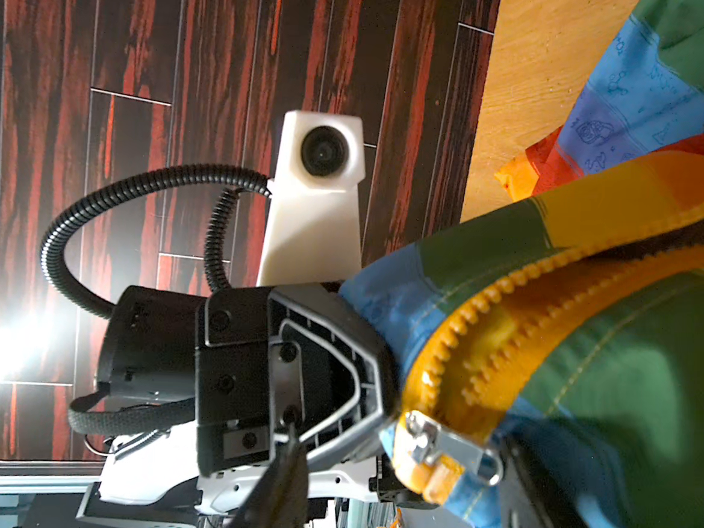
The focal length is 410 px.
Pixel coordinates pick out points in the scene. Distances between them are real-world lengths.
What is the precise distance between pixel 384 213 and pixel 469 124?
8.91 inches

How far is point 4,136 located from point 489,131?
732 mm

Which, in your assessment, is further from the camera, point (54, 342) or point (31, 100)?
point (54, 342)

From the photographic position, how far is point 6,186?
0.67 metres

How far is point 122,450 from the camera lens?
1.362ft

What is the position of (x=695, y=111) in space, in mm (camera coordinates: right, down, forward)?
(243, -100, 251)

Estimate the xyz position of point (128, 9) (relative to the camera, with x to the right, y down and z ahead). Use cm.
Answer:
(-33.4, -36.3, 62.2)

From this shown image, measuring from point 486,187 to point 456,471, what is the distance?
21.83 inches

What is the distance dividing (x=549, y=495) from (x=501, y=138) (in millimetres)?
562

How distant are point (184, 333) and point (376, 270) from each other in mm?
136

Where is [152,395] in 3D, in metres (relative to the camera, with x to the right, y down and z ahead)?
(-0.103, 0.063, 0.231)

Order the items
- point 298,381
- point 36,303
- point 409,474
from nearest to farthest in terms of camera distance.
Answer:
1. point 409,474
2. point 298,381
3. point 36,303

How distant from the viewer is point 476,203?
622 millimetres

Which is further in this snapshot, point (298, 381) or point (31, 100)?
point (31, 100)

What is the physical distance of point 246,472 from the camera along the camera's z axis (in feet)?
1.55

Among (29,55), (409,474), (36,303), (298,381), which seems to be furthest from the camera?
(36,303)

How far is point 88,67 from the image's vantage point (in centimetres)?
63.6

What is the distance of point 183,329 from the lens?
23.2cm

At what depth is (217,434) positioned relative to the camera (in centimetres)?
17.1

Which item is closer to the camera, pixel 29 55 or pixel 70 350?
pixel 29 55

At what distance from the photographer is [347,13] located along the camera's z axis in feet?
2.15

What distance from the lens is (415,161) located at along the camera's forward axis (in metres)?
0.73

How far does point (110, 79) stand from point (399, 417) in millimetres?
725
